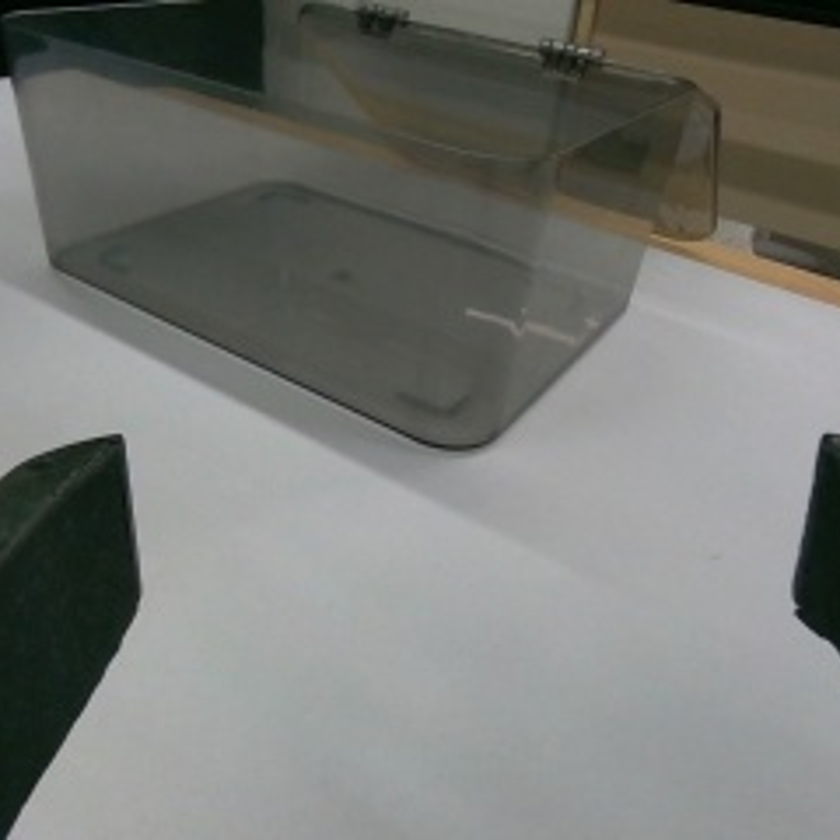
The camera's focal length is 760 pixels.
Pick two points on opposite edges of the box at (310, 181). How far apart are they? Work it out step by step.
True size ~ 25.8 cm
Edges: (16, 86), (632, 286)
Size in pixels = sqrt((632 - 16)**2 + (286 - 86)**2) = 648 px
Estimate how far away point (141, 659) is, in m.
0.18
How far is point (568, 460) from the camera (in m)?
0.26
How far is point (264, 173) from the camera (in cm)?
23.5
